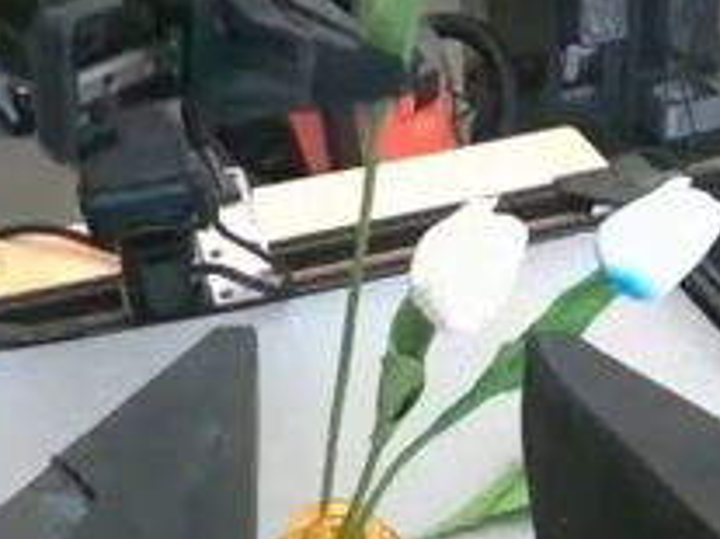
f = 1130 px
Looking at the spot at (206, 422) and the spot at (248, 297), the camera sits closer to the spot at (206, 422).
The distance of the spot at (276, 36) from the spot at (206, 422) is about 33 cm.
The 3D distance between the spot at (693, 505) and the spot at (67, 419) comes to 70 cm.
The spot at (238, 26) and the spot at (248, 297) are 44 cm apart.
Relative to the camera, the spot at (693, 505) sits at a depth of 7 cm.
